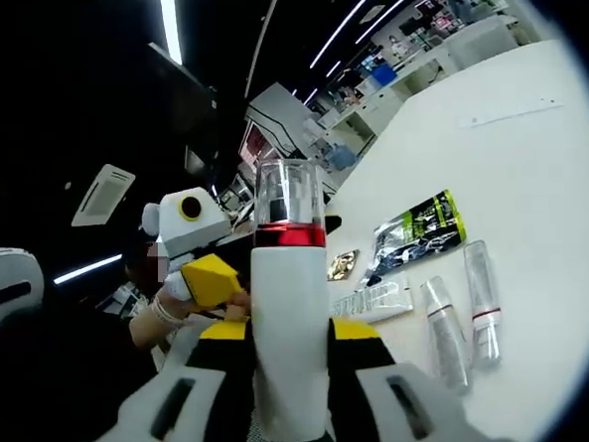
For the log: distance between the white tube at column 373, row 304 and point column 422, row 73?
144 inches
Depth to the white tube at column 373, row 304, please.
9 inches
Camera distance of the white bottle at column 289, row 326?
3 inches
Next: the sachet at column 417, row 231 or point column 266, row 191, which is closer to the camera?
Point column 266, row 191
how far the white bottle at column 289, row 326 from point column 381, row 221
13 inches
